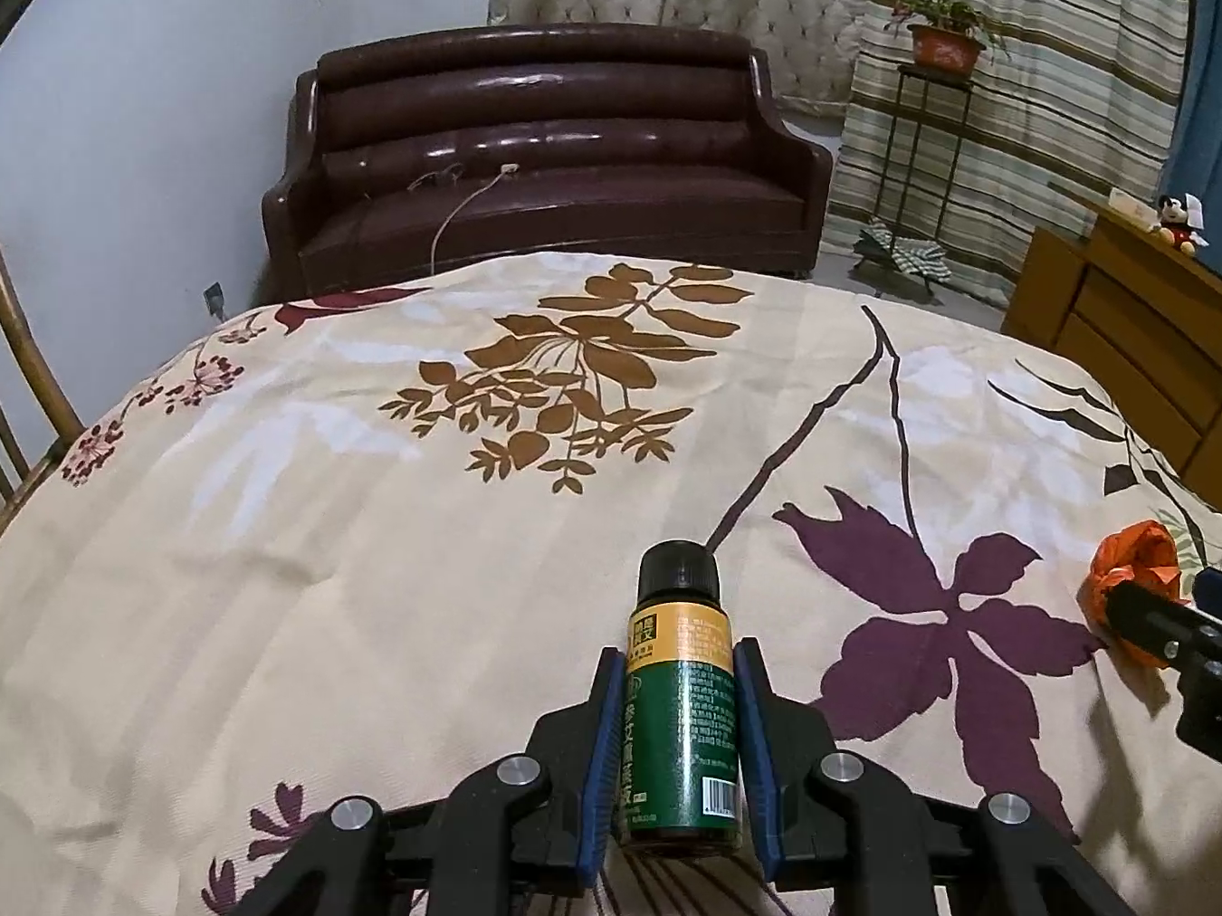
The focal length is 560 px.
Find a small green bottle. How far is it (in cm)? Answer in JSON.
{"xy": [677, 766], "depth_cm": 9.2}
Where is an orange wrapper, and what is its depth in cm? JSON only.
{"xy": [1140, 553], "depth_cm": 15.4}
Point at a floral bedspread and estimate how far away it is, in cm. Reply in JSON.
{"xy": [350, 541], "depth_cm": 16.3}
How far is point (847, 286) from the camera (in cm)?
194.8
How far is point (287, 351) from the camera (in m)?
0.25
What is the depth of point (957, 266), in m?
1.98
